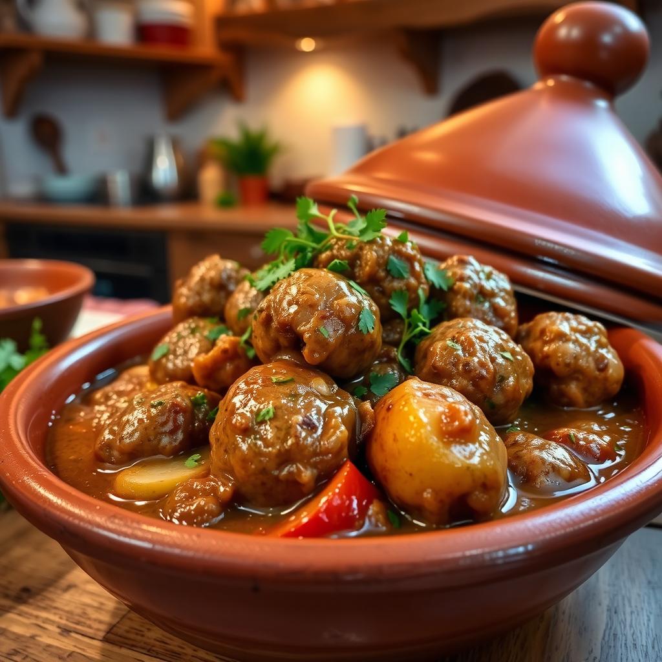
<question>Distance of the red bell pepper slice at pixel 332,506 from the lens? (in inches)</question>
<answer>The depth is 12.6 inches.</answer>
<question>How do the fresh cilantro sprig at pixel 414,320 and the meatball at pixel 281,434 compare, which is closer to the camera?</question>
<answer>I'd say the meatball.</answer>
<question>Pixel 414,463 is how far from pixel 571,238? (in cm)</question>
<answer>roughly 15.4 centimeters</answer>
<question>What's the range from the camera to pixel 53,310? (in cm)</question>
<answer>The depth is 53.6 centimeters.</answer>
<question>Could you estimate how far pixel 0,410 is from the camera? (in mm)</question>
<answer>Maybe 375 millimeters.</answer>
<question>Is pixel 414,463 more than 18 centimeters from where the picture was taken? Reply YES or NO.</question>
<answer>YES</answer>
